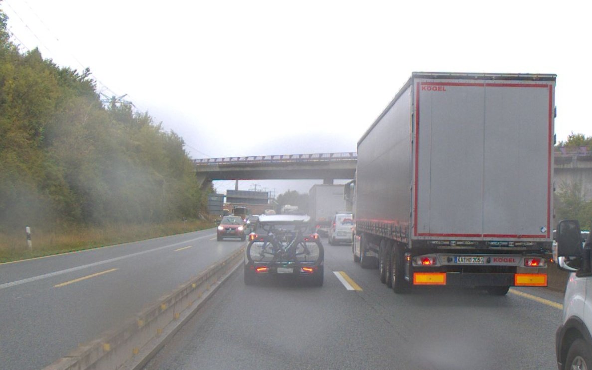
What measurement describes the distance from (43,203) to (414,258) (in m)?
32.8

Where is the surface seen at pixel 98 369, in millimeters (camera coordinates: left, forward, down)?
(1552, 6303, 1378)

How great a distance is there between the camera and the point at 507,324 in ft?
38.5

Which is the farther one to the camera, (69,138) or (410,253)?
(69,138)

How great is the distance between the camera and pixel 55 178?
43.2 metres

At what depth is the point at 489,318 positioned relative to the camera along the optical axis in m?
12.3

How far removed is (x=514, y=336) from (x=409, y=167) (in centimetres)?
427

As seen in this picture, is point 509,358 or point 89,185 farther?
point 89,185

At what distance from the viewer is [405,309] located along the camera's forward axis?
13.9m

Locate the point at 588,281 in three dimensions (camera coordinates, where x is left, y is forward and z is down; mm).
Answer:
(-2122, 5782, 668)

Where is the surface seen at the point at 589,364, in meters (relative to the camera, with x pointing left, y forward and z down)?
(-2.10, 5.70, 1.23)

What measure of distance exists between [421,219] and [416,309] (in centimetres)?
150

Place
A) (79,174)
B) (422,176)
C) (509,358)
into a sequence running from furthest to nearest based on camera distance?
1. (79,174)
2. (422,176)
3. (509,358)

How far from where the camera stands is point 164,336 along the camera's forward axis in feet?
28.7

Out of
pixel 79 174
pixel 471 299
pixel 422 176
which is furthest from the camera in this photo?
pixel 79 174

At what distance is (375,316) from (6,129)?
3199 cm

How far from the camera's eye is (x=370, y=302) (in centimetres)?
1450

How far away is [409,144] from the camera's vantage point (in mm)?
14111

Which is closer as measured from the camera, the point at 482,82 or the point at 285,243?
the point at 482,82

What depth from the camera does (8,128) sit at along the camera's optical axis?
132 ft

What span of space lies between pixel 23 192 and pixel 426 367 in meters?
31.6

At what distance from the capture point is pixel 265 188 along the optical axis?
1714cm

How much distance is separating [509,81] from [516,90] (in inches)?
7.3
